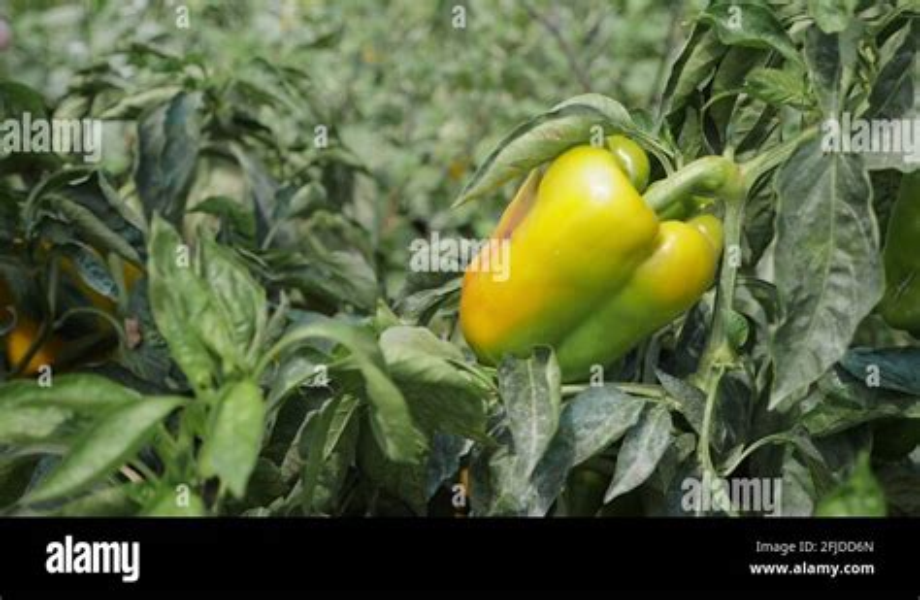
> Is the unripe green pepper at pixel x=587, y=265's width bigger than 5 cm?
yes
> How long does the bell pepper stem measure from end to end in centimetres?
4.0 cm
> Whats the length of the unripe green pepper at pixel x=587, y=265
I need it in centimetres.
12.3 cm
> open gripper how much for the bell pepper stem in centimetres?
1.2 cm
> the depth at the bell pepper stem in centimetres?
95.5 cm
> Estimate how far from the lens the unripe green pepper at pixel x=587, y=265 is. I need it in centimetres.
96.3 cm
> What is the direct line distance between the green leaf at pixel x=821, y=263 and the bell pepper stem at pixel x=697, y=183 in centimetres?
8.3 cm
